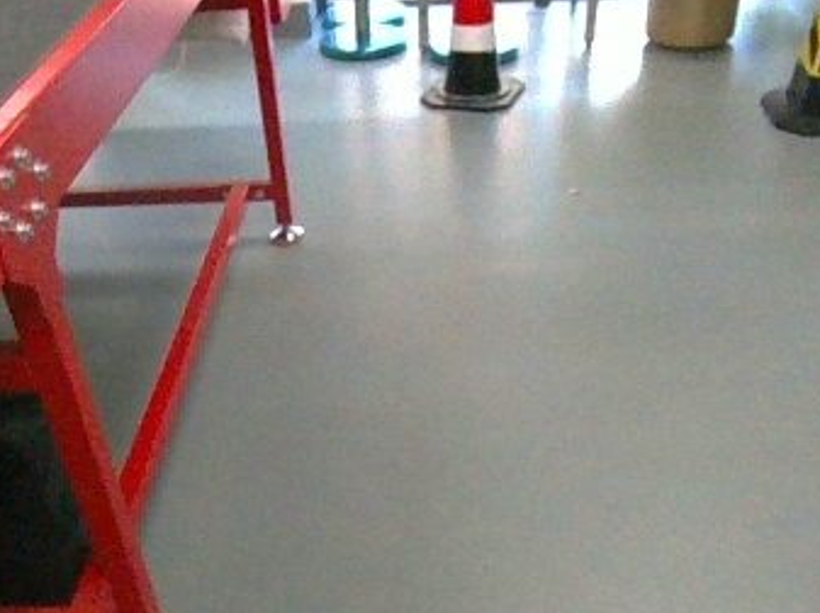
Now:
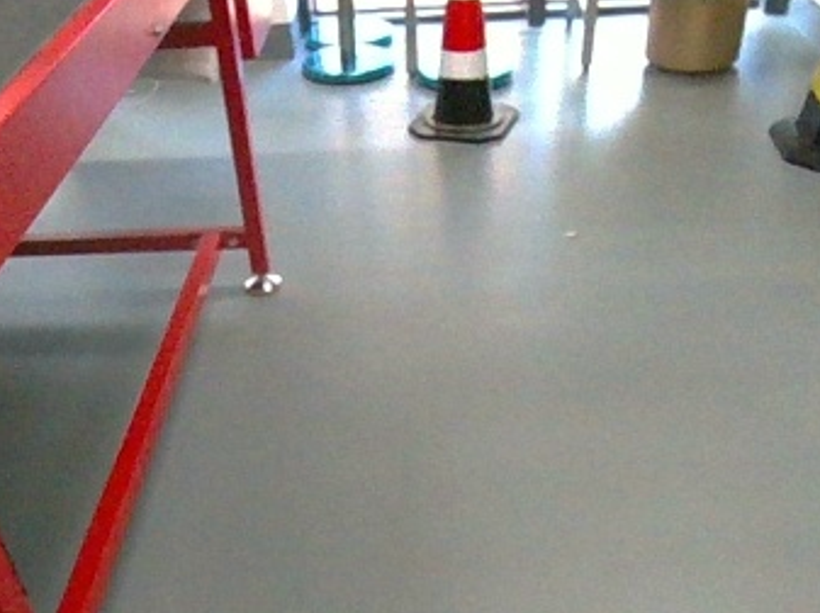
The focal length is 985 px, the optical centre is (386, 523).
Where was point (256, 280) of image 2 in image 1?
[281, 231]
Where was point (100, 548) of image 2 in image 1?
[149, 445]
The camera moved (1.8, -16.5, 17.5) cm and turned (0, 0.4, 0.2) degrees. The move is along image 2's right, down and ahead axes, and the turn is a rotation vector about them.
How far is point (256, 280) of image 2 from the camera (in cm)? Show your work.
Same point in image 1: (281, 231)
Lens distortion: small
With the camera's turn undone = (281, 231) rotated by (0, -0.4, -0.2) degrees = (273, 231)
Parallax in y = 231 - 280 = -49 px
Pixels from centre = 231 - 523 = -292 px
Depth = (focal length × move down - pixels from centre × move ahead) / parallax = (985 × (-16.5) - (-292) × 17.5) / (-49) = (-16252.5 - (-5110)) / (-49) = -11142.5 / (-49) = 227.4 cm
